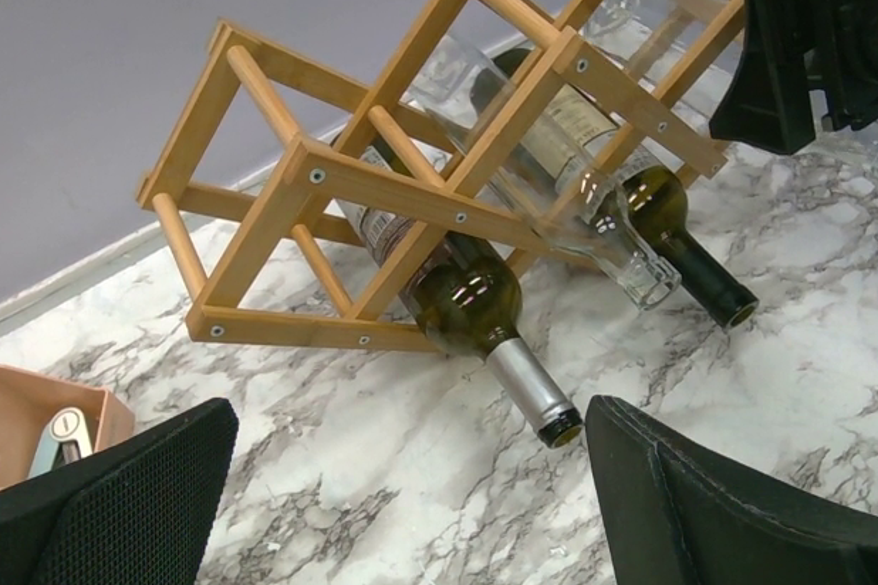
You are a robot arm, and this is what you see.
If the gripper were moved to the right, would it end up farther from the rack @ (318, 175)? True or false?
True.
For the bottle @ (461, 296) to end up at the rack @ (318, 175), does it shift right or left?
Left.
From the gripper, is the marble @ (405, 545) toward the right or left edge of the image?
Left.
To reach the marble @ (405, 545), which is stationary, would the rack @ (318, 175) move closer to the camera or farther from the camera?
Farther.
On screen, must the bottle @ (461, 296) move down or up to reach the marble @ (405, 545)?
Down.
